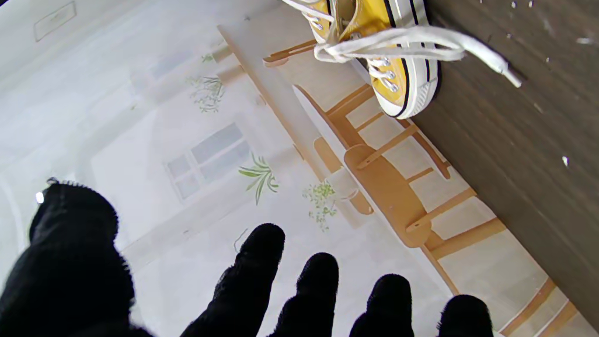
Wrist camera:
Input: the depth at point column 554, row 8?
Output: 0.19 m
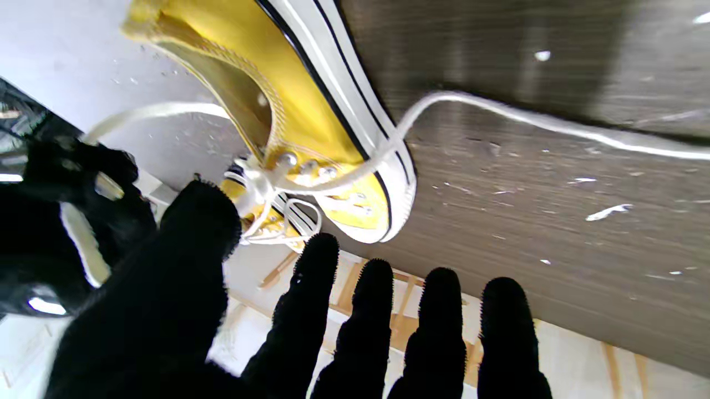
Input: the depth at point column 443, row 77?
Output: 0.16 m
